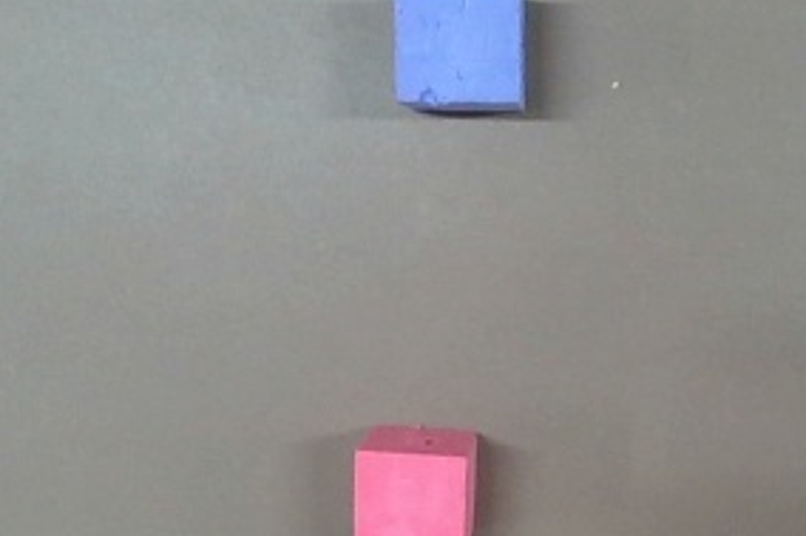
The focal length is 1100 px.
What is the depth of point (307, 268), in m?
0.617
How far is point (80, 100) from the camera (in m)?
0.601
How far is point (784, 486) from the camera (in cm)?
63.4
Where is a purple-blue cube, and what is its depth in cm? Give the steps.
Position in the image: (455, 24)
Edges: (395, 43), (523, 43)
Apparent span = 523 - 395 = 128 px
Physical span ≈ 6.2 cm
Depth = focal length × physical span / apparent span = 1100 × 6.2 / 128 = 53.3 cm
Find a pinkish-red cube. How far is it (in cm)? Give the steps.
Position in the image: (412, 472)
Edges: (356, 489), (472, 497)
Apparent span = √((472 - 356)² + (497 - 489)²) = 116 px
Physical span ≈ 6.2 cm
Depth = focal length × physical span / apparent span = 1100 × 6.2 / 116 = 58.8 cm
